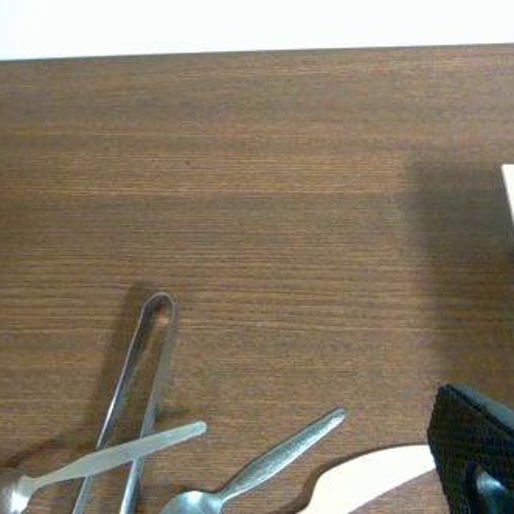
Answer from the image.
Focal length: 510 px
<question>To drop the thin metal utensil @ column 160, row 298 out of the shot soonest, which way should the camera pan, right or left?
A) right
B) left</question>
<answer>A) right</answer>
<question>If the arm swaps the places of the thin metal utensil @ column 160, row 298 and the small spoon @ column 292, row 444, which way does the small spoon @ column 292, row 444 travel in the image, left or right?
A) right
B) left</question>
<answer>B) left</answer>
